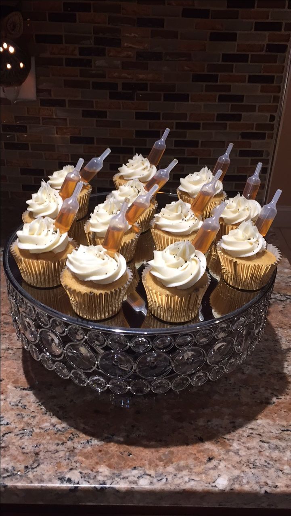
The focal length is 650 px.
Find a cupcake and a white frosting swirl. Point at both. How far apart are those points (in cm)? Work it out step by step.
Cupcake: pixel (176, 282), depth ≈ 67.0 cm
White frosting swirl: pixel (96, 264), depth ≈ 66.8 cm
Difference in the image plane ≈ 8.4 cm
Depth difference = 67.0 - 66.8 = 0.2 cm
Straight-line distance = √(difference in the image plane² + depth difference²) = √(8.4² + 0.2²) = 8.4 cm
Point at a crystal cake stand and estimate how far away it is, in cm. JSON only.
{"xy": [137, 331], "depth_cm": 61.6}
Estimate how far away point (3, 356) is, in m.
0.757
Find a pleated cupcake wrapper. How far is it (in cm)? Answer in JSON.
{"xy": [97, 300], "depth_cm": 67.9}
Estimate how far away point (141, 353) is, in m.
0.631
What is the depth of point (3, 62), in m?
0.901
